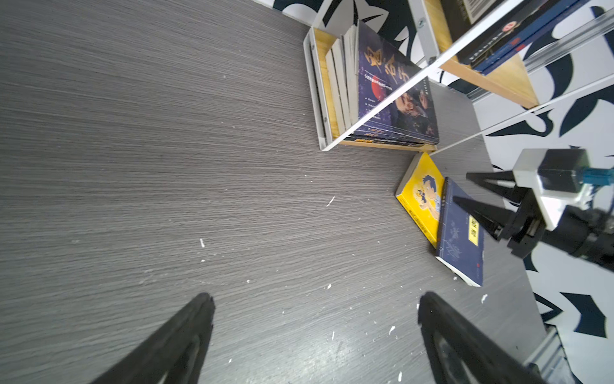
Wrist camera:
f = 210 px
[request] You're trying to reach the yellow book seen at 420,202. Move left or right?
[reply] right
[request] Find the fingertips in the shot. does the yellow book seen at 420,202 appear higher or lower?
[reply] higher
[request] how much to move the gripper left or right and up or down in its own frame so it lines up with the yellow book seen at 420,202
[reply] 218 millimetres to the right, 141 millimetres down
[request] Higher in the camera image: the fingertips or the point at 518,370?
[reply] the fingertips
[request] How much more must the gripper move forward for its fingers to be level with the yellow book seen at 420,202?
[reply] approximately 310 millimetres
